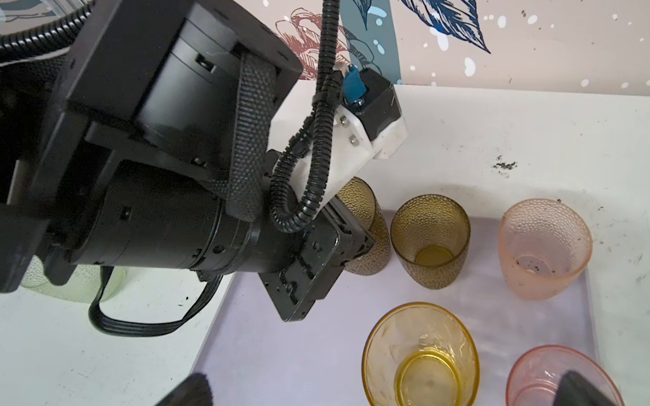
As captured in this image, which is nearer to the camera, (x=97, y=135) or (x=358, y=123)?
(x=97, y=135)

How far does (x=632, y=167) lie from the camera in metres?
0.35

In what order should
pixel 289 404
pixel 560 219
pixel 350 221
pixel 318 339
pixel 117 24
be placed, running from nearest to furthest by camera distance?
pixel 117 24
pixel 350 221
pixel 560 219
pixel 289 404
pixel 318 339

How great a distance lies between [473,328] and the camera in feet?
1.06

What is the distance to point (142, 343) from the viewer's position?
1.459 feet

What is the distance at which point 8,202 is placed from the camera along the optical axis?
5.80 inches

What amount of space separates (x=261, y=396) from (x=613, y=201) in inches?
16.50

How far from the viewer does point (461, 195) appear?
40.9 centimetres

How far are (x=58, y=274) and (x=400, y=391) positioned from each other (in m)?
0.27

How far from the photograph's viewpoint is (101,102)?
135mm

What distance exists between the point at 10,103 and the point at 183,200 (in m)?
0.07

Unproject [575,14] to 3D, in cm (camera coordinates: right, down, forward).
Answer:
(31.6, -22.4, 38.5)

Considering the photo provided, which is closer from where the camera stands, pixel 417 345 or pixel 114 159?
pixel 114 159

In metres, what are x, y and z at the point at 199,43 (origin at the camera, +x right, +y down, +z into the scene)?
(-0.043, -0.053, 0.131)

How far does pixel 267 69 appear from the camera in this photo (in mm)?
138

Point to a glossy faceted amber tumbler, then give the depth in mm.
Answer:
(421, 369), 320 mm

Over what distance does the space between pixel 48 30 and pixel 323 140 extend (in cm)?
11.7

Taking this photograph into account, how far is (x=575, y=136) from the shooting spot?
39.9 cm
